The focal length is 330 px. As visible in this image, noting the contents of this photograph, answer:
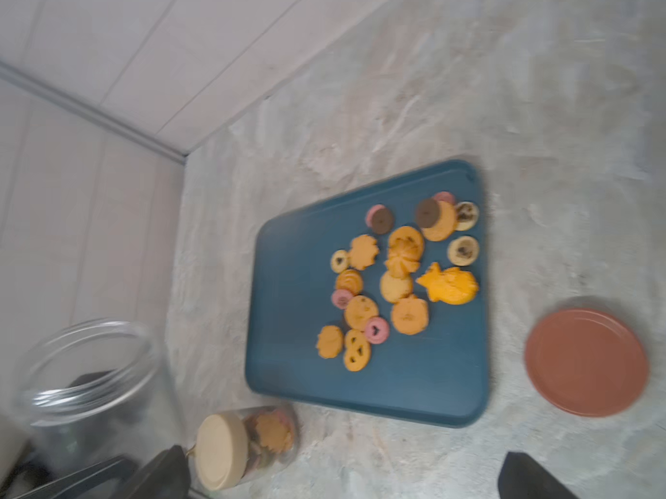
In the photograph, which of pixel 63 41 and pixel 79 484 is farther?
pixel 63 41

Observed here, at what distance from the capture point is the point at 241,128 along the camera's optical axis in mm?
742

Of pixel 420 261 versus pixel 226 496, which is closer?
pixel 420 261

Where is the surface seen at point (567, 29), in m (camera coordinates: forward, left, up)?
(0.344, -0.238, 0.206)

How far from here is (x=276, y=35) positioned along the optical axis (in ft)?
1.924

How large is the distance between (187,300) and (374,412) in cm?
52.7

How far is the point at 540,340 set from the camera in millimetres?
279

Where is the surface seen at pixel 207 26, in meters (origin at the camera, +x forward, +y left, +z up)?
(0.581, 0.207, 0.341)

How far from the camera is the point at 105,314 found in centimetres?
74.7

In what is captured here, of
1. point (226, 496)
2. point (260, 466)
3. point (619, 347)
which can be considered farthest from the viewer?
point (226, 496)

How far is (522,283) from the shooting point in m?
0.313

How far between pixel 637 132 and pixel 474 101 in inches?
6.29

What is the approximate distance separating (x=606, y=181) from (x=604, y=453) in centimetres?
21.5

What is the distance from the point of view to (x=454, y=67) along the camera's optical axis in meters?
0.421

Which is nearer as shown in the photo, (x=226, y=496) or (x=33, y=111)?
(x=226, y=496)

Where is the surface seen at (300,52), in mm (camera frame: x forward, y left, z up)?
(610, 57, 320)

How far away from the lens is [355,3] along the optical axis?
53.3cm

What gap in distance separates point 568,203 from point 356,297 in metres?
0.241

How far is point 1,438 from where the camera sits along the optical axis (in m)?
0.227

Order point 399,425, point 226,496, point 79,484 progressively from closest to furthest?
point 79,484
point 399,425
point 226,496

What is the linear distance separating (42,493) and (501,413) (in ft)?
1.171

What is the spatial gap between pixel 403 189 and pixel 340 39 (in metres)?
0.311

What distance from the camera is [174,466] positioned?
0.086 meters
